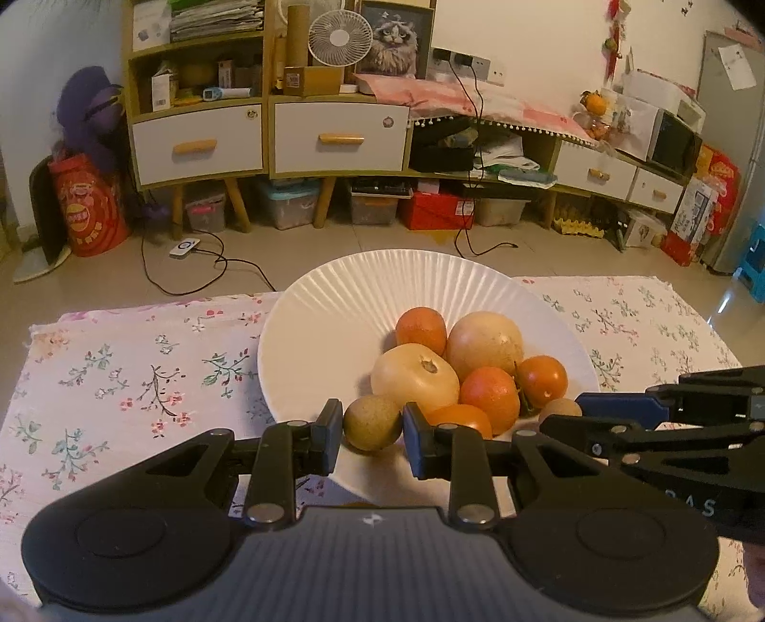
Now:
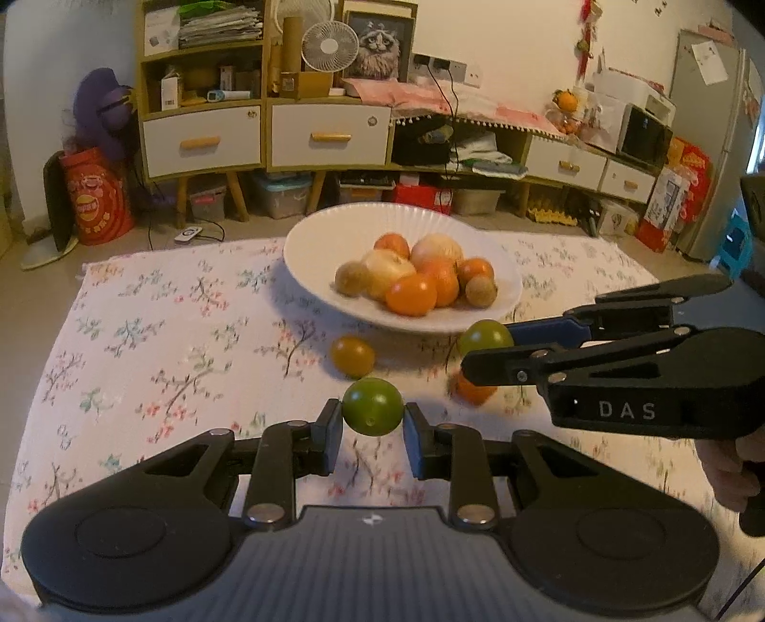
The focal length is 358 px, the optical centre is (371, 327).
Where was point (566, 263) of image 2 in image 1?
[629, 323]
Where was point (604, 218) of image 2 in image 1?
[631, 230]
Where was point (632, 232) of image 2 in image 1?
[658, 244]
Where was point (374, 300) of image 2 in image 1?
hidden
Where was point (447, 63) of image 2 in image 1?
[470, 59]
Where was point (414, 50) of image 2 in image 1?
[433, 45]
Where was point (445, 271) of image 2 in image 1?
[503, 386]
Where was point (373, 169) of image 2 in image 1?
[388, 175]
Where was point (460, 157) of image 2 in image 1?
[485, 163]
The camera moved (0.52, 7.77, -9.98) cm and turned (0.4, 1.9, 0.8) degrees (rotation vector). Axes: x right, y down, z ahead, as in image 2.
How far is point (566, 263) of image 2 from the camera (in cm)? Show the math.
Match in image 1: (629, 323)
Lens distortion: too large to triangulate
Depth ≈ 41.5 cm
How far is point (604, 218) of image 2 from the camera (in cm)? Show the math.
Match in image 1: (631, 230)
Lens distortion: too large to triangulate
Depth ≈ 136.2 cm
